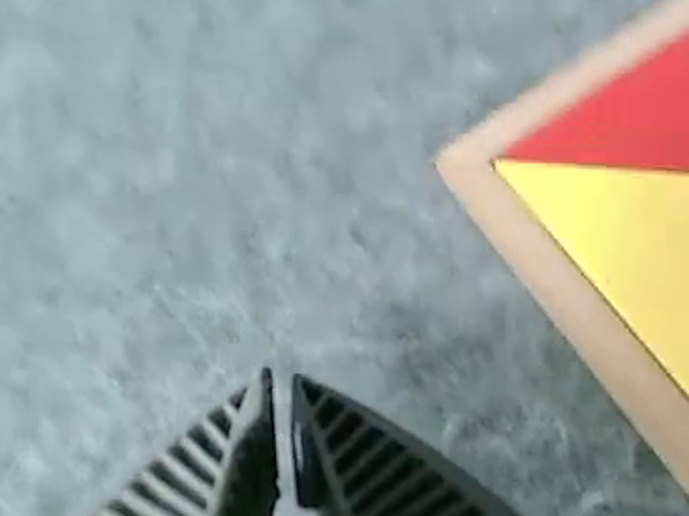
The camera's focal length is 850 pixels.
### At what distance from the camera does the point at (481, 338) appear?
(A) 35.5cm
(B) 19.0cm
(B) 19.0cm

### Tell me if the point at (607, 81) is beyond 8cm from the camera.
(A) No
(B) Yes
(B) Yes

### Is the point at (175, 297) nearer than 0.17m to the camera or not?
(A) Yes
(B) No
(B) No

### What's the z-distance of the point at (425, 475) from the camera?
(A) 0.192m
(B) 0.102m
(B) 0.102m

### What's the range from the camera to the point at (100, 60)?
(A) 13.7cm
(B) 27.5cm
(B) 27.5cm

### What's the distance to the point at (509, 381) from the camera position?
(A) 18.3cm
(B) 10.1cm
(A) 18.3cm

